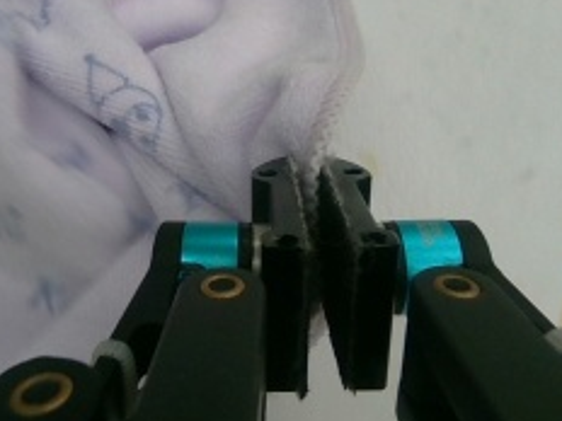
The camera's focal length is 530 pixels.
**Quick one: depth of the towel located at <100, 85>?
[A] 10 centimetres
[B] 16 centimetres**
B

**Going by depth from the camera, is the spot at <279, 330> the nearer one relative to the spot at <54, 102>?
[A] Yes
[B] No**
A

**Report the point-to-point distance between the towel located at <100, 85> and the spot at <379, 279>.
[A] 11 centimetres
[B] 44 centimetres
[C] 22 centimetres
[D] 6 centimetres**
A

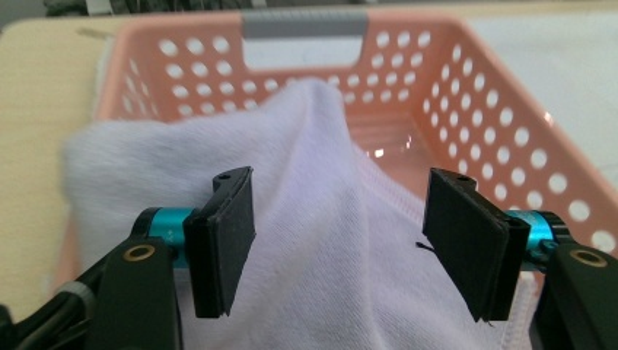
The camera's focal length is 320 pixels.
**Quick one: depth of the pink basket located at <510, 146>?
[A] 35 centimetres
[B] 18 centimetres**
B

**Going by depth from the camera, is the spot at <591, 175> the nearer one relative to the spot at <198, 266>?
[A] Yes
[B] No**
B

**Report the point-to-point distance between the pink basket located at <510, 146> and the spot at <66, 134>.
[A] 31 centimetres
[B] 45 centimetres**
A

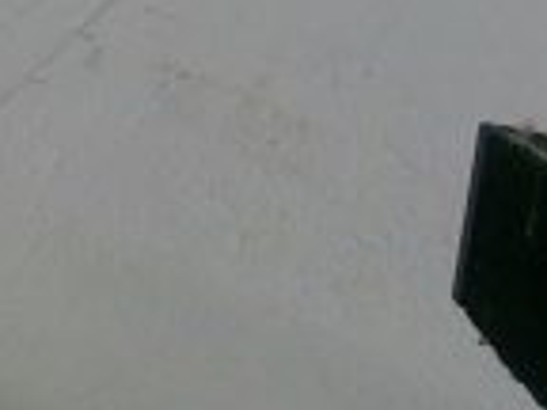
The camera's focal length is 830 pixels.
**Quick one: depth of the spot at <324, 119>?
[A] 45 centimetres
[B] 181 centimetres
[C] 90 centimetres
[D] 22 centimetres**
D

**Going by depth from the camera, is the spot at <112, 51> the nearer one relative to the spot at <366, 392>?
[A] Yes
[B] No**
B

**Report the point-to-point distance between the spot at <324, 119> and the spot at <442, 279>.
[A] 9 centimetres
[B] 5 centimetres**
B

